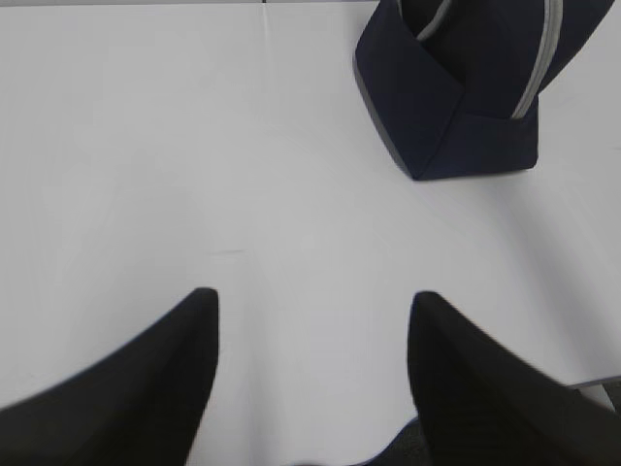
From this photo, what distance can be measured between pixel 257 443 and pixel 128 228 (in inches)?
8.88

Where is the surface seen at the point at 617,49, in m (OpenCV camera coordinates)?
(0.441, -0.241, 0.690)

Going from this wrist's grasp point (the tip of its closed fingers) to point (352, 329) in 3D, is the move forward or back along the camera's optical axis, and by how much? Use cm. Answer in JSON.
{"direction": "forward", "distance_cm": 27.8}

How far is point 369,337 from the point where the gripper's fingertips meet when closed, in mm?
286

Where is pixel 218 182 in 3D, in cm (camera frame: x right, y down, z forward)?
(-9.4, -3.6, 49.0)

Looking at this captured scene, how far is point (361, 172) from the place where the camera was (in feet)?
1.676

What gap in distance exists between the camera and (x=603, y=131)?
0.575 m

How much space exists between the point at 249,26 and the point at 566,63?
424 mm

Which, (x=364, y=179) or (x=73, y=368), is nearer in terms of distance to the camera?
(x=73, y=368)

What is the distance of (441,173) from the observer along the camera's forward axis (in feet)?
1.660

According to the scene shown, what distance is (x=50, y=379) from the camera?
1.180ft

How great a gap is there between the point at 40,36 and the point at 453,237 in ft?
1.858

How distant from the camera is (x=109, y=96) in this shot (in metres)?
0.555

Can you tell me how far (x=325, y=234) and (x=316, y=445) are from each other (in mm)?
186

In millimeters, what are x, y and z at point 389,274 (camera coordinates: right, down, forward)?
(72, 52, 434)

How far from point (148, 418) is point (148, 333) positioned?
0.073ft

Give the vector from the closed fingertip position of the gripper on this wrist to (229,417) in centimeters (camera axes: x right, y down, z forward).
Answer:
(-6.1, 11.4, 22.9)

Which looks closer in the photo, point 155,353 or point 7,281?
point 155,353

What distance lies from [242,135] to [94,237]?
189mm

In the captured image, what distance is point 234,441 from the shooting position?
0.340m

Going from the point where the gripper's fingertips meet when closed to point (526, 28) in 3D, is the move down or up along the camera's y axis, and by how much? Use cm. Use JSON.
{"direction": "up", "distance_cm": 17.6}

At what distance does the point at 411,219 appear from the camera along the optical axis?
475 mm

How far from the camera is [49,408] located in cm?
6.5

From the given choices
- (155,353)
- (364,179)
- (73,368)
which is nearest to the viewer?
(155,353)

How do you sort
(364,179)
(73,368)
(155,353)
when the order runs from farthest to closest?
(364,179)
(73,368)
(155,353)

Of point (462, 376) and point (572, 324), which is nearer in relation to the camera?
point (462, 376)

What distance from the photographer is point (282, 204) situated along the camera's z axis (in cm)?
47.7
